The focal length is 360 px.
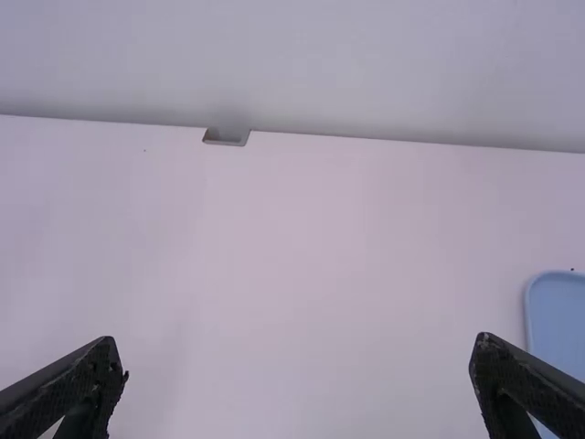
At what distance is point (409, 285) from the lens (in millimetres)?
360

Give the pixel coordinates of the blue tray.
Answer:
(560, 315)

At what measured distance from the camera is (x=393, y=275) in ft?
1.204

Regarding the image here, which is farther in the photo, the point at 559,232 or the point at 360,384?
the point at 559,232

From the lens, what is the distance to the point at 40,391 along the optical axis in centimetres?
6.7

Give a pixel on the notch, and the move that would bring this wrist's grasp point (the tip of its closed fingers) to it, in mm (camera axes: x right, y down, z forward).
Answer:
[226,136], offset (-98, -161, 425)

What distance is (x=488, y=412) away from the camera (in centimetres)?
8.6

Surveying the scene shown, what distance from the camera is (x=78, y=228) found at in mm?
439

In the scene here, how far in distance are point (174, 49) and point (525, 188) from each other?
1.508 feet

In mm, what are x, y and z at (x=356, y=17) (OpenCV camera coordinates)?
(66, -219, 379)

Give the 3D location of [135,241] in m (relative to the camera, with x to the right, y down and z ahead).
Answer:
(-0.186, 0.021, 0.420)

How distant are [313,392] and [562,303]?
246mm

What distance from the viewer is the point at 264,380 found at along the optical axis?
32.4 centimetres

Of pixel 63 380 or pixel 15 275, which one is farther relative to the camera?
pixel 15 275

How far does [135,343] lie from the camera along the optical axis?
0.353 m

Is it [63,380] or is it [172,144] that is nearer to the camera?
[63,380]

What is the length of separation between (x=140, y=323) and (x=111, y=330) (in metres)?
0.030

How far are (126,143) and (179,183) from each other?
12.6 cm

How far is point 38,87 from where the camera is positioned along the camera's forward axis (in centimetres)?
55.5
